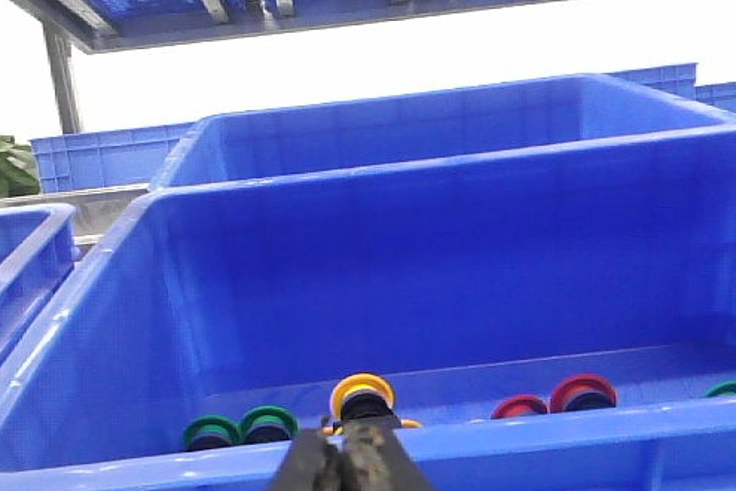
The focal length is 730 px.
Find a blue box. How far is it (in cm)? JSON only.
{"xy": [478, 278], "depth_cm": 52.3}
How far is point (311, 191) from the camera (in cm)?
49.2
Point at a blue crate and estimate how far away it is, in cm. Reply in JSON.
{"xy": [518, 115], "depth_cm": 80.4}
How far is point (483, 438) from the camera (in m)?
0.21
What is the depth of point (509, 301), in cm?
53.2
